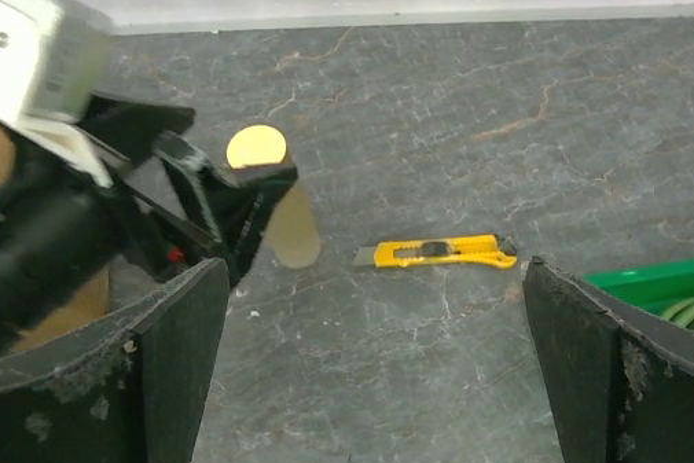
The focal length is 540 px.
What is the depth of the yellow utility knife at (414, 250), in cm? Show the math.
Actual size ≈ 14.2 cm
Opposite edges: (359, 250), (516, 252)
Size in pixels = √((516 - 359)² + (252 - 250)²) = 157 px
Distance from the camera = focal length · actual size / size in pixels = 540 · 14.2 / 157 = 48.8 cm
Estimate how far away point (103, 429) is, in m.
0.084
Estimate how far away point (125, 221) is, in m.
0.231
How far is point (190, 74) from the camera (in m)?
0.611
